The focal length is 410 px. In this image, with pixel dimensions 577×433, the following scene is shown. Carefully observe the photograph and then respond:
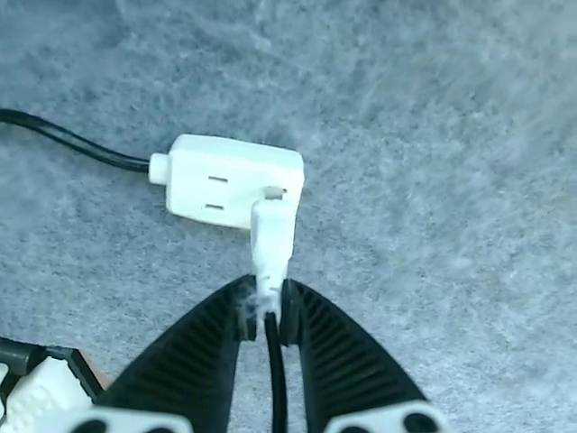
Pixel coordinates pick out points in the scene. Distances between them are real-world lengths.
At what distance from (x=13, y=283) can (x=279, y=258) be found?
5.52 inches

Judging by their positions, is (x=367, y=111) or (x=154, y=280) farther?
(x=154, y=280)

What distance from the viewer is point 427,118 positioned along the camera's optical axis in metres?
0.15

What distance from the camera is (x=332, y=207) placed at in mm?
172

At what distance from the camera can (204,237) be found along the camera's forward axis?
18.0 cm

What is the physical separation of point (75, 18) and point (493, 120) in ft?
0.50

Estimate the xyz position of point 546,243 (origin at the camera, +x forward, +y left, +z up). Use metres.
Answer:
(0.181, -0.110, -0.012)

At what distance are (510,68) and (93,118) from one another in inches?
6.01

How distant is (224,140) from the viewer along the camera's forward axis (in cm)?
15.2

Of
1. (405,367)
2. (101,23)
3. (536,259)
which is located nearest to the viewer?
(101,23)

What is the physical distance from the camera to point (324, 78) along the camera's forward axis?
0.15 metres

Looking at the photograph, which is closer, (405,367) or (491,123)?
(491,123)

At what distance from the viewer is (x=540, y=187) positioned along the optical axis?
16.7 cm

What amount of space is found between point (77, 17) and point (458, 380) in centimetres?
24.0

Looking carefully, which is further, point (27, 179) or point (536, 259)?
point (536, 259)

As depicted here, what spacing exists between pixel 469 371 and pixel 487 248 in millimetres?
79

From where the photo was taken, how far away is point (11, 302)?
19.5cm

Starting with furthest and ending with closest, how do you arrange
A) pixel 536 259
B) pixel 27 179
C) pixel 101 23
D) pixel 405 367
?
pixel 405 367 → pixel 536 259 → pixel 27 179 → pixel 101 23

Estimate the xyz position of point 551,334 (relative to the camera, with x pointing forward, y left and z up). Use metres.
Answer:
(0.209, -0.130, -0.060)

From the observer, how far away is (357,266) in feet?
0.61

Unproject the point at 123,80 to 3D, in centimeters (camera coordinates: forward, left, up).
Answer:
(14.7, 6.3, 4.9)

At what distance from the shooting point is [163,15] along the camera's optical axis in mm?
136

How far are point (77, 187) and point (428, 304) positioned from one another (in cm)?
16.6
